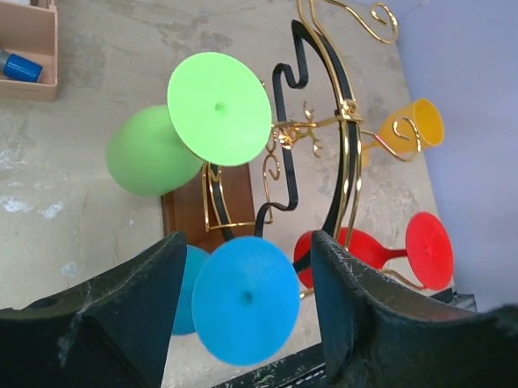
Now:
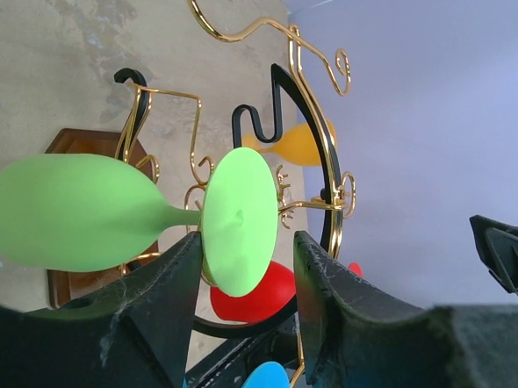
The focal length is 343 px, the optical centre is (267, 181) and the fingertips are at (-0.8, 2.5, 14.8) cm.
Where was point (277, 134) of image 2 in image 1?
[303, 79]
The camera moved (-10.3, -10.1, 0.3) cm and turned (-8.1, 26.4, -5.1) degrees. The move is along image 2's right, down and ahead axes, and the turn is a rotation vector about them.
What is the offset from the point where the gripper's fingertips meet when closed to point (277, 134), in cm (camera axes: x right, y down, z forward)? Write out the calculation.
Same point in image 1: (303, 79)
Lens distortion: small
With the camera's turn undone = (303, 79) rotated by (8.1, -26.4, 5.1) degrees = (150, 12)
Disparity in x = 150 - 277 = -127 px
Pixels from centre = 150 - 267 = -117 px
Depth = (focal length * move right - pixels from centre * move ahead) / disparity = (343 * (-10.3) - (-117) * 0.3) / (-127) = (-3532.9 - (-35.1)) / (-127) = -3497.8 / (-127) = 27.5 cm
Right of the camera = (x - centre x) * depth / focal length = (277 - 267) * 27.5 / 343 = 0.8 cm
Down from the camera = (y - centre y) * depth / focal length = (134 - 181) * 27.5 / 343 = -3.8 cm
From the fingertips = (right, down, depth) - fingertips = (0.8, -3.8, 27.5) - (-0.8, 2.5, 14.8) = (1.6, -6.3, 12.7) cm
Would the fingertips close on that exact spot? no
